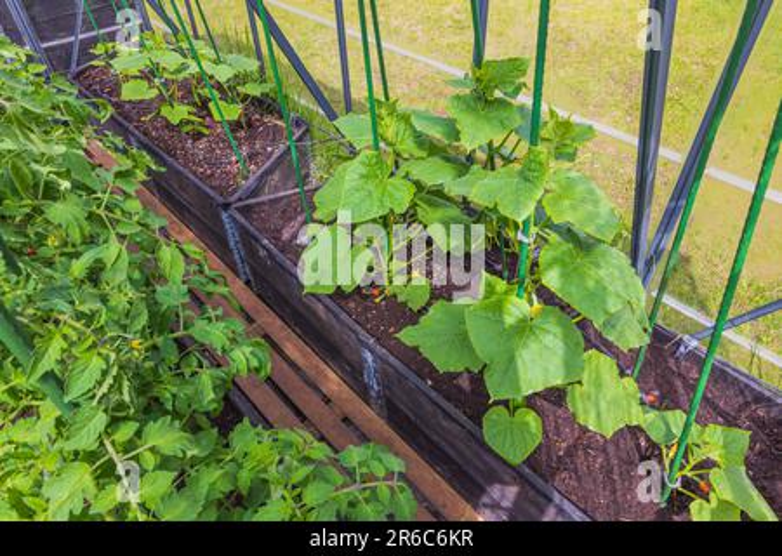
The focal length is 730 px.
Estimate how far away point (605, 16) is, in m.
3.134
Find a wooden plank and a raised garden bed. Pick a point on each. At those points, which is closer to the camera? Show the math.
Wooden plank: pixel (329, 381), depth ≈ 186.9 cm
Raised garden bed: pixel (202, 160), depth ≈ 230.6 cm
Comparison: 186.9 < 230.6
Closer: wooden plank
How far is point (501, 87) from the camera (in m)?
1.547
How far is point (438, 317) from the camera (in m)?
1.543
